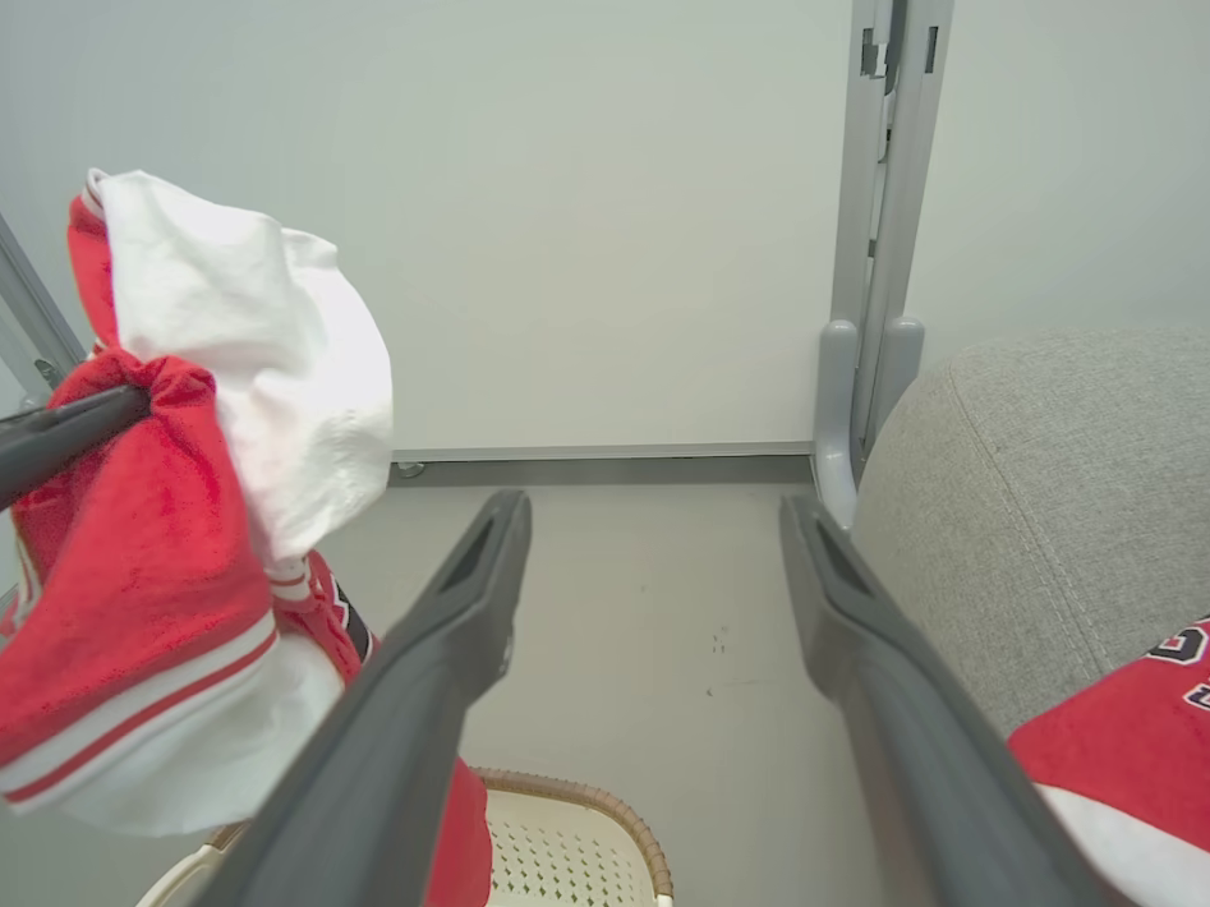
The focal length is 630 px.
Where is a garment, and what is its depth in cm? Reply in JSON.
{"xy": [156, 691], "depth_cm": 15.9}
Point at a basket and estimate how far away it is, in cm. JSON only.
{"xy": [583, 870], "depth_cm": 42.2}
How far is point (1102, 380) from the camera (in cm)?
33.3
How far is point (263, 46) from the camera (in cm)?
57.8
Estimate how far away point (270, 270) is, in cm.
19.7
